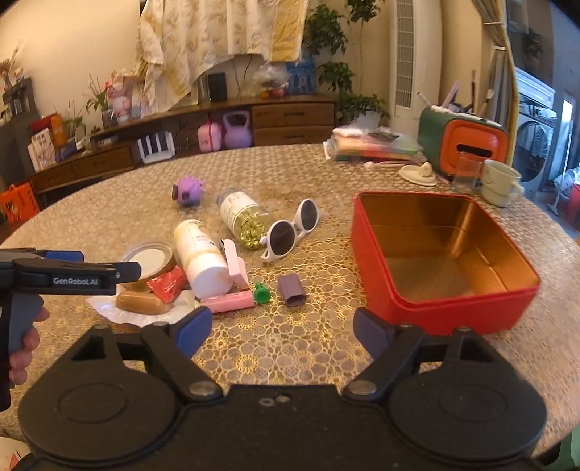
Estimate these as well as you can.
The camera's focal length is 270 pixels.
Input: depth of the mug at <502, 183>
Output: Approx. 14.9 inches
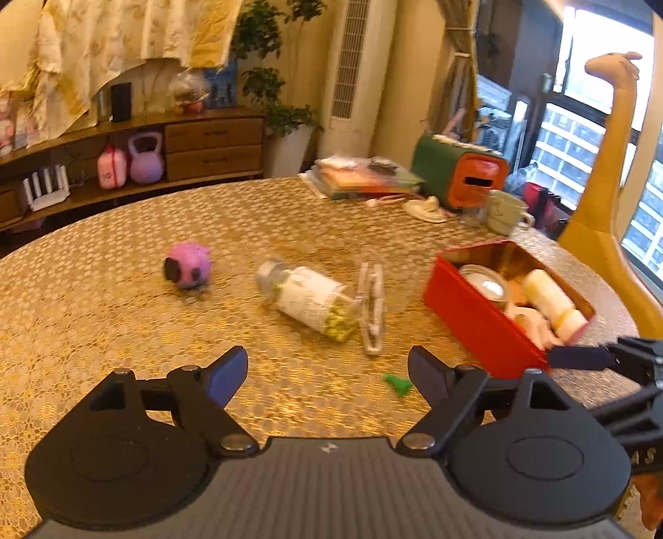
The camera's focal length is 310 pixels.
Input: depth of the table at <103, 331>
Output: Approx. 10.2 inches
